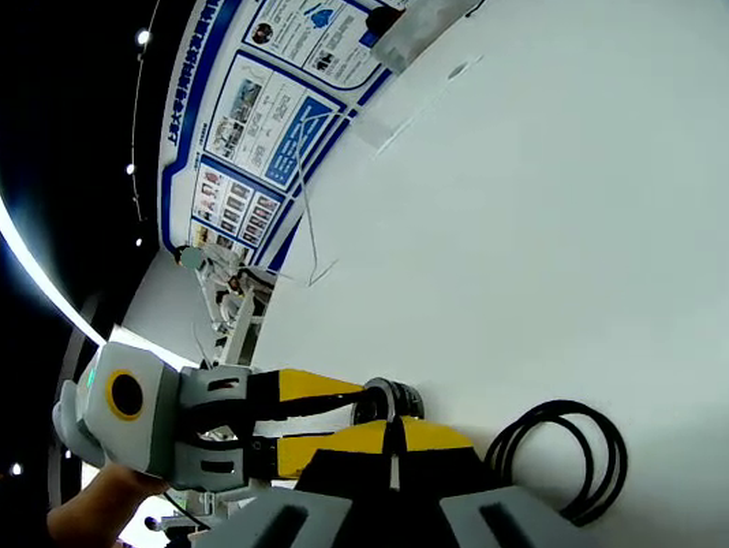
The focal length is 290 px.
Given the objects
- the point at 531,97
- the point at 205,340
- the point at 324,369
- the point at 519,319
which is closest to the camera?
the point at 519,319

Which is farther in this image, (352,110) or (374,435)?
(352,110)

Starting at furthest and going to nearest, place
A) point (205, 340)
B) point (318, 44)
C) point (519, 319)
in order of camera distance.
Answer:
point (205, 340) → point (318, 44) → point (519, 319)

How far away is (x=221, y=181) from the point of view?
272.6cm

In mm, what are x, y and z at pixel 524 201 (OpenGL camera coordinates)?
(83, 39, -132)

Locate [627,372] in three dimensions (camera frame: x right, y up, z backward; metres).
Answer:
(0.081, -0.030, -0.058)

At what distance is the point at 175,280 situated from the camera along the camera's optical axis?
3.728 m

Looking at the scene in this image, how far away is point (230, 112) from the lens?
6.836 feet

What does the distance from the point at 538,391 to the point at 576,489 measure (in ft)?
0.135

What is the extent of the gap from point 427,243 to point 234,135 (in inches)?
108.23

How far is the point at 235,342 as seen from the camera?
180.8 centimetres

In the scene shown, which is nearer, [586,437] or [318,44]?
[586,437]

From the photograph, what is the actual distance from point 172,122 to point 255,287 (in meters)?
1.931

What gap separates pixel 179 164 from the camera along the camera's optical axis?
8.325 ft

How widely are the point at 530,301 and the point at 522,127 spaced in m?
0.129

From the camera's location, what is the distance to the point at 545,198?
0.119 meters

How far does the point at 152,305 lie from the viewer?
135.05 inches

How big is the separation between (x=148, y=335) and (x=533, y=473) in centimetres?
460.1

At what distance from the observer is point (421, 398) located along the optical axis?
13.7 cm

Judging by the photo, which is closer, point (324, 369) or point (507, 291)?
point (507, 291)

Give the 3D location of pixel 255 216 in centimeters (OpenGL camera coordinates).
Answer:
(-124.8, 65.5, -310.8)

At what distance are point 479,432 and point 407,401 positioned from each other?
4.1 cm

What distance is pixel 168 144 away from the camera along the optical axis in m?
2.315
